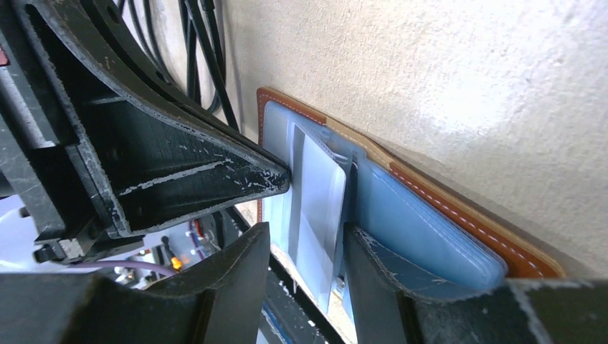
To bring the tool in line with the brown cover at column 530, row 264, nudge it right.
